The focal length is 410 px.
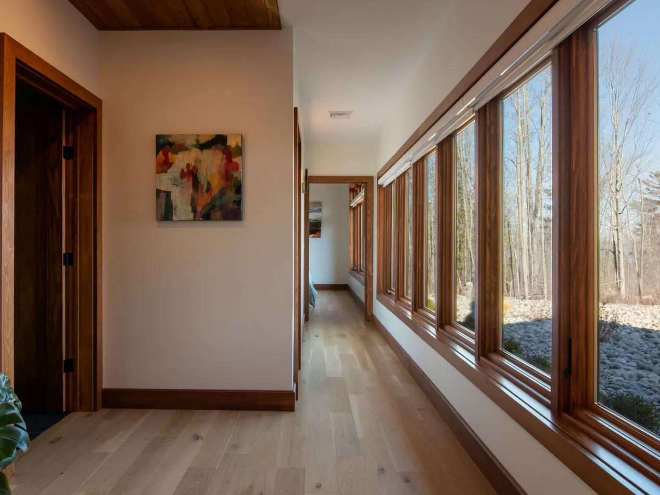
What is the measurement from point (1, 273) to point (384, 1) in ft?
8.50

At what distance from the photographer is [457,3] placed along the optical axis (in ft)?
8.25

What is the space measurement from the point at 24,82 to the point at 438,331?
3.10 metres

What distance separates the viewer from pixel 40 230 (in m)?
2.72

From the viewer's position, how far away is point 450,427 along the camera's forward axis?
8.69 ft

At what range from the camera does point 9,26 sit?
1.90m

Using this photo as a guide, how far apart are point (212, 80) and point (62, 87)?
94 cm

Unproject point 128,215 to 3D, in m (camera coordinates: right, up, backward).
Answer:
(-1.43, 0.23, -2.81)

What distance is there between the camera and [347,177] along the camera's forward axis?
5891 mm

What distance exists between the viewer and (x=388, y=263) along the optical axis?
563 centimetres

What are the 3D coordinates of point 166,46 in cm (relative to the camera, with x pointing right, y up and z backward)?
(-116, 142, -280)

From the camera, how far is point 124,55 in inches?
110

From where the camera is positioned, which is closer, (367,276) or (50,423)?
(50,423)

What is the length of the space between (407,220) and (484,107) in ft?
7.88

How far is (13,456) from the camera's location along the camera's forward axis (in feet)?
4.11

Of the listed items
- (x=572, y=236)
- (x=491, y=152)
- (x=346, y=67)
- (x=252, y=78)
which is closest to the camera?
(x=572, y=236)

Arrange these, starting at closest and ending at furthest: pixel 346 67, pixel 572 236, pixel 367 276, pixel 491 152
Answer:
pixel 572 236
pixel 491 152
pixel 346 67
pixel 367 276

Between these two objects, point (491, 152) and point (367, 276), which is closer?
point (491, 152)

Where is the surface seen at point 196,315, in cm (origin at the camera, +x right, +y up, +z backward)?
(-95, -48, -284)

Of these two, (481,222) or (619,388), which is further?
(481,222)

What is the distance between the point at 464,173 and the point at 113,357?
109 inches

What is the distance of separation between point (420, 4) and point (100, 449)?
3.27m

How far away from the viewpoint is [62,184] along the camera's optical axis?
2692mm
